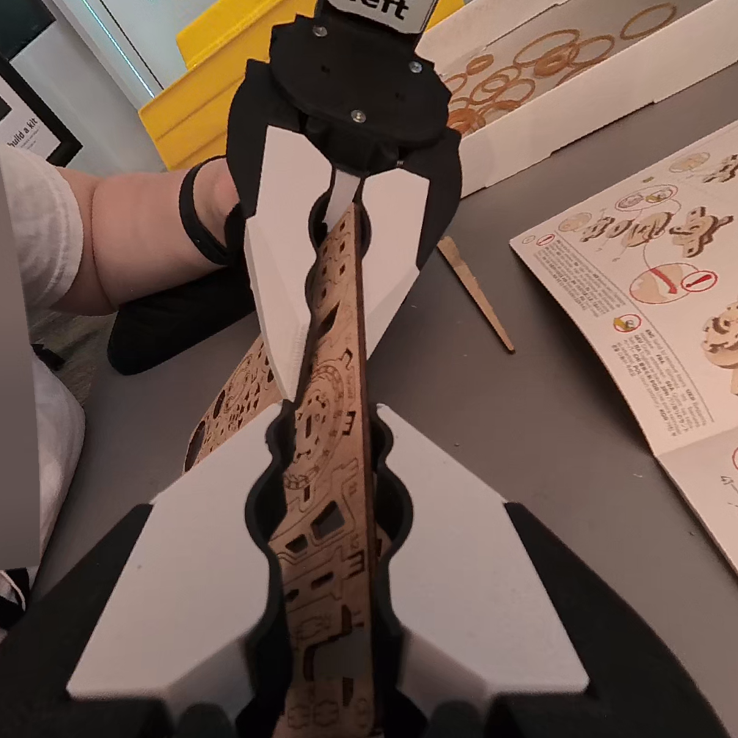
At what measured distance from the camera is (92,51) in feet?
7.198

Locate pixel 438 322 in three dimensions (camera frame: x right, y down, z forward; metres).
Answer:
(0.035, -0.020, 0.269)

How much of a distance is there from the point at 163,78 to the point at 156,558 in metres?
2.983

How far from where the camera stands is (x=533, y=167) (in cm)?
31.8

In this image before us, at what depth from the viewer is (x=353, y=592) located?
99mm

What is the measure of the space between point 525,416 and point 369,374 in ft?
0.292

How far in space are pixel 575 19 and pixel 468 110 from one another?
0.095 metres

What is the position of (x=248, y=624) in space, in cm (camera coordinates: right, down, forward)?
(-1.7, 3.7, 6.5)

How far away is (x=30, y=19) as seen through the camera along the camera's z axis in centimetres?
117.1

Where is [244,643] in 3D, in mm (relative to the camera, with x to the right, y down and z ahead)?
(-18, 39, 62)

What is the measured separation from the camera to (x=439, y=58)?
0.446 meters

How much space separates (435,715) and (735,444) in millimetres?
158

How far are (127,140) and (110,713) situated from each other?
2892 mm

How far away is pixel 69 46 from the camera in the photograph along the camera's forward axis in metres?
2.274

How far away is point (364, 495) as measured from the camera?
10.9 centimetres

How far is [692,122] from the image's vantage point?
0.915 ft

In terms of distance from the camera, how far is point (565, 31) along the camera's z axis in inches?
15.61
